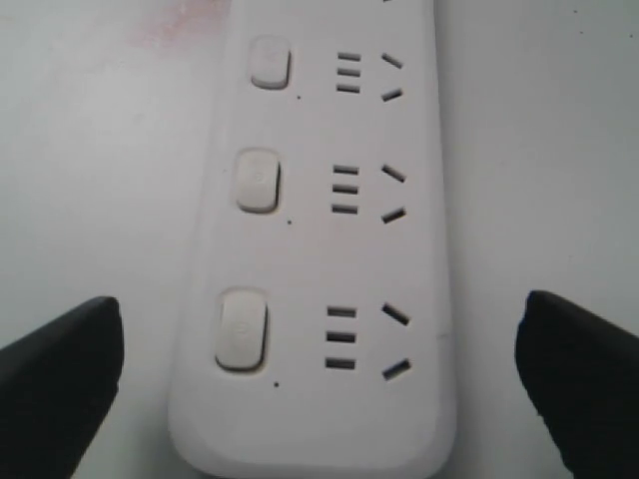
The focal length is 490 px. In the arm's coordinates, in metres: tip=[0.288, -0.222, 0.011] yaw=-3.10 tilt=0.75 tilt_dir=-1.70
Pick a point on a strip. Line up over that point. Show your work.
Strip: at (329, 250)
Where the gripper would land: (323, 348)
Offset right in the picture ≈ 0.002 m
Offset up in the picture ≈ 0.026 m
Picture right, in the arm's axes = (cos(yaw), sin(yaw)) = (cos(-3.10), sin(-3.10)) = (-0.999, -0.042)
Picture up, in the arm's axes = (-sin(yaw), cos(yaw)) = (0.042, -0.999)
Move = offset right × picture right + offset up × picture up = 0.002 × (-0.999, -0.042) + 0.026 × (0.042, -0.999) = (-0.001, -0.026) m
New position = tip + move = (0.288, -0.222) + (-0.001, -0.026) = (0.287, -0.248) m
Distance to move = √((-0.001)² + (-0.026)²) = 0.026 m
Lined up to begin with (within 0.02 m)? 0.026 ≥ 0.02, so no
